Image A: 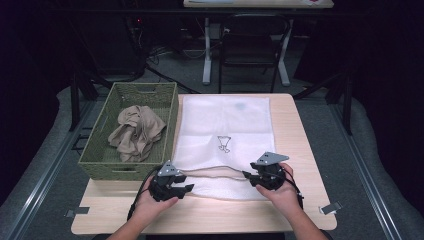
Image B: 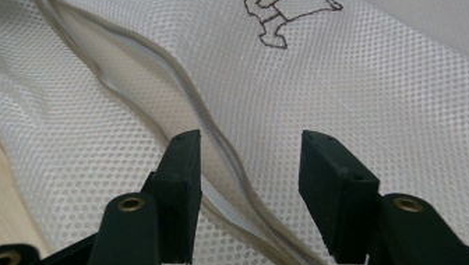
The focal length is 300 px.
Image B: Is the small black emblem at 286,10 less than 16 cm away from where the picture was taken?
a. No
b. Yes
a
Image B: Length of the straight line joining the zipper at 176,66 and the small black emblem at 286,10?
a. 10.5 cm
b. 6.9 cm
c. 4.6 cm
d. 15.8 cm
a
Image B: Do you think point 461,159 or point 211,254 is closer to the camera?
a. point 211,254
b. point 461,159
a
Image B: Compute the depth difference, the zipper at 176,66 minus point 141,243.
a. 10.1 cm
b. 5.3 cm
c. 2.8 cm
a
